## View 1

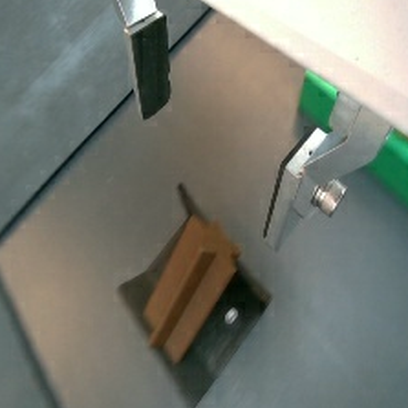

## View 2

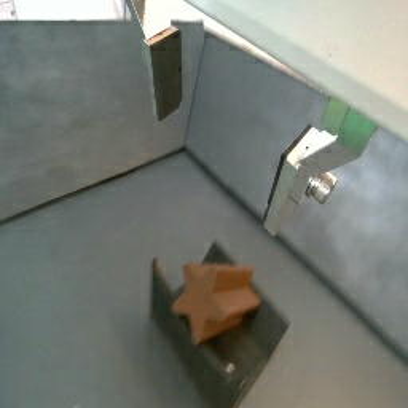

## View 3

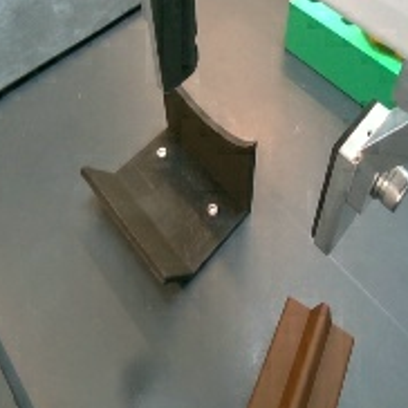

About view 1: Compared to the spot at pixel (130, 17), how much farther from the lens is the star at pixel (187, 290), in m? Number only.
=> 0.111
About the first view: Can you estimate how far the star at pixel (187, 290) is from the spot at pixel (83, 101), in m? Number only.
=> 0.260
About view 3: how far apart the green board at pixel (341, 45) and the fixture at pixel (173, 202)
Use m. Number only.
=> 0.232
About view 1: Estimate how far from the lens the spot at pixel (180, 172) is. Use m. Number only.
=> 0.372
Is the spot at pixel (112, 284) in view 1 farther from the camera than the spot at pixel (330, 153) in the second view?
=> Yes
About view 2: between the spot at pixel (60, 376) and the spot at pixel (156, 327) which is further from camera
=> spot at pixel (156, 327)
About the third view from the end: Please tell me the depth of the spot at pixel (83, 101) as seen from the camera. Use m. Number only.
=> 0.385
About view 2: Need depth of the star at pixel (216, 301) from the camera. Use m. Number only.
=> 0.212
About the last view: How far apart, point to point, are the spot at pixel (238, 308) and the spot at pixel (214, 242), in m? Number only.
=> 0.050
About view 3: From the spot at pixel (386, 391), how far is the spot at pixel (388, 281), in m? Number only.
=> 0.074
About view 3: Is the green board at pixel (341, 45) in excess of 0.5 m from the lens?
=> No
